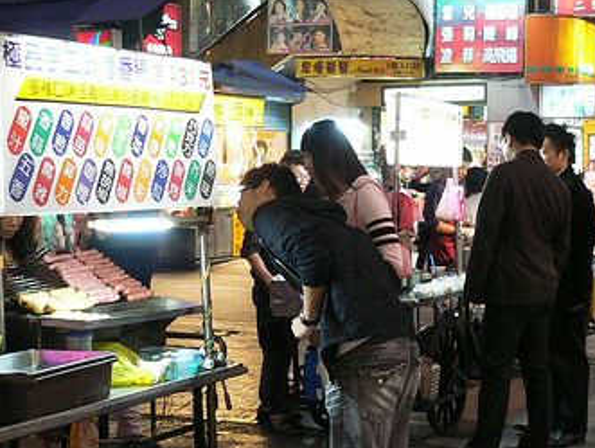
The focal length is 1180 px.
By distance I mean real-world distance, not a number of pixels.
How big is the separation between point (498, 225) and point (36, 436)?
3.08 metres

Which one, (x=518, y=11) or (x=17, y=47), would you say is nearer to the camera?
(x=17, y=47)

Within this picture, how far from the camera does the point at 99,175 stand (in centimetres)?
497

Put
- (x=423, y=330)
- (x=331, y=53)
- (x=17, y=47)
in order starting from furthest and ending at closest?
(x=331, y=53) > (x=423, y=330) > (x=17, y=47)

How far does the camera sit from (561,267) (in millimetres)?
7111

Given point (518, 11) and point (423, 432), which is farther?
point (518, 11)

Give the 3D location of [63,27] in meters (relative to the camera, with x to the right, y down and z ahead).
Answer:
(-3.62, -3.03, 18.27)

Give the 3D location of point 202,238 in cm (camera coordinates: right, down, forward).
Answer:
(-46, 7, 575)

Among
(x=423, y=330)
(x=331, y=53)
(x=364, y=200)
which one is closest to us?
(x=364, y=200)

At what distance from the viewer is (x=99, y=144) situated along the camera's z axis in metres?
4.95

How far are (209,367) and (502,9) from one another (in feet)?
51.0

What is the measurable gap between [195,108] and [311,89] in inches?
615

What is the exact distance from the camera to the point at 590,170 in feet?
88.5

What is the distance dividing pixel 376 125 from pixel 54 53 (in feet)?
60.0

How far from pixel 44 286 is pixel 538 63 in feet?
49.9

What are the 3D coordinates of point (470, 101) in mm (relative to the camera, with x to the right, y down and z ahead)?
(3224, -2284, 21935)

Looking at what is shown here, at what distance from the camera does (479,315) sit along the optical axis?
947 centimetres

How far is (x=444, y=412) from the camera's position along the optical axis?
27.2 ft

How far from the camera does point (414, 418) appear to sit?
28.9ft

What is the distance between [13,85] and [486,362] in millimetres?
3575

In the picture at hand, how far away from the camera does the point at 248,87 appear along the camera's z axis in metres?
17.3

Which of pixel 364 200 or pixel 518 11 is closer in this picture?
pixel 364 200

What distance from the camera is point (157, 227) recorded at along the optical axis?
19.2ft
